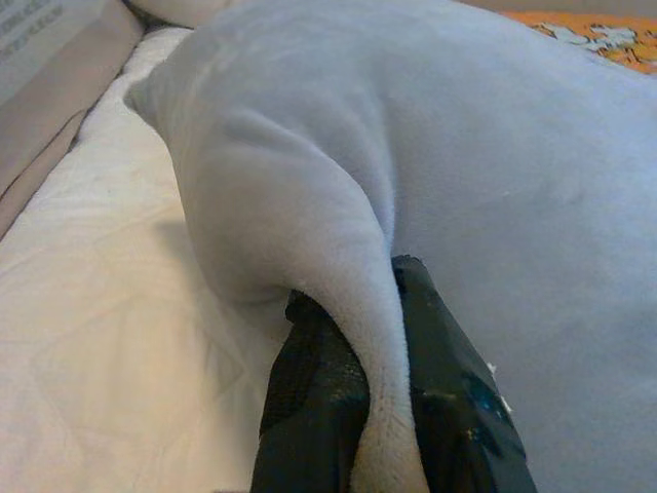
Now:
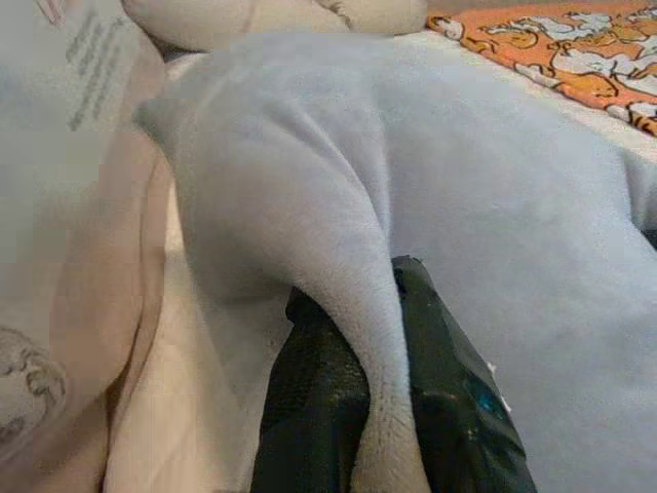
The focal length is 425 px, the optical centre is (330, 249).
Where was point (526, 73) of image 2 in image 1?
hidden
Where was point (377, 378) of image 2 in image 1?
moved
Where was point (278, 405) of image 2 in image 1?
on the gripper
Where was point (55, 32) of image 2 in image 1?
out of view
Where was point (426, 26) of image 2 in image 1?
hidden
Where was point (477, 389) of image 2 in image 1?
on the gripper
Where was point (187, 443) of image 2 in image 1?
out of view
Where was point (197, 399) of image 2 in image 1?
out of view
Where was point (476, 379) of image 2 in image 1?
on the gripper
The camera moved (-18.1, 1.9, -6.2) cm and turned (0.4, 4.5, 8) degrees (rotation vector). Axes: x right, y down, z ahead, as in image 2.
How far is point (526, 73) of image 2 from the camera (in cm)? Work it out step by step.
In image 1: hidden, so can't triangulate
Estimated depth ≈ 85.9 cm
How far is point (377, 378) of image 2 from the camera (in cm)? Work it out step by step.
In image 1: it moved, so can't triangulate
Estimated depth ≈ 6.0 cm
